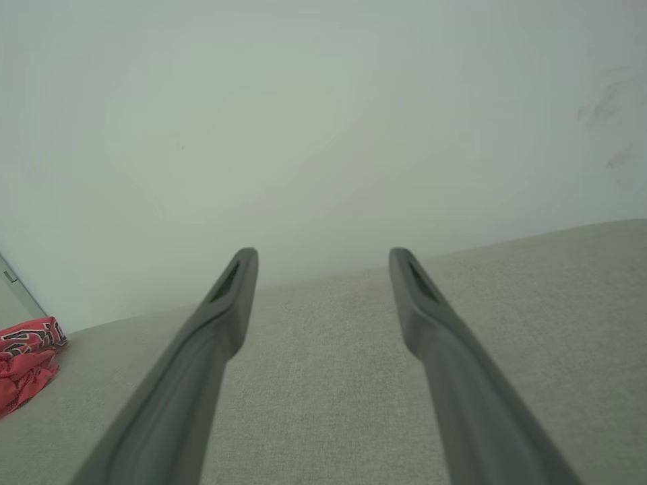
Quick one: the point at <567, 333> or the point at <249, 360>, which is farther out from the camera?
The point at <249, 360>.

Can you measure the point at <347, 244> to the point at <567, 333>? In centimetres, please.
43.4 cm.

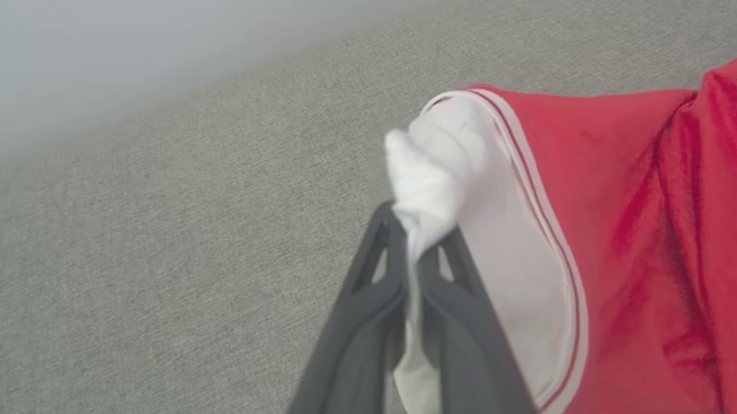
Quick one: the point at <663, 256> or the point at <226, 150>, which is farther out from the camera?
The point at <226, 150>.

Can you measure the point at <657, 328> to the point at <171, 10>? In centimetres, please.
50.9 cm.

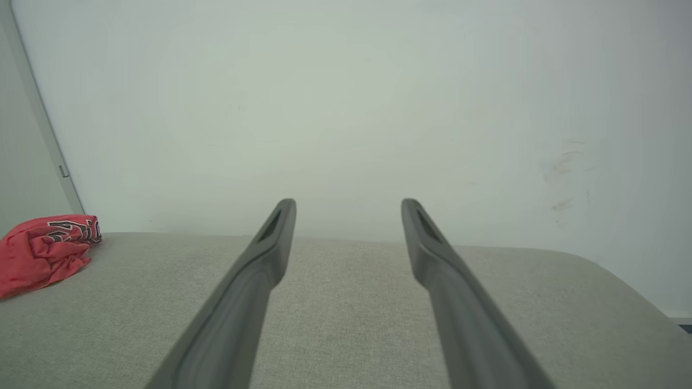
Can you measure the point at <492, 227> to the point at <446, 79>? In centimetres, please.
36.6 cm.

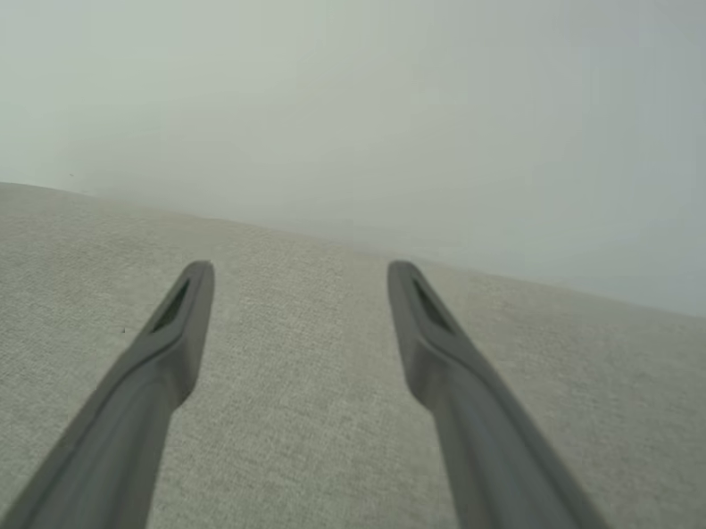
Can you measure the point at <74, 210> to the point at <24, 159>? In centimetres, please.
45.9 cm.

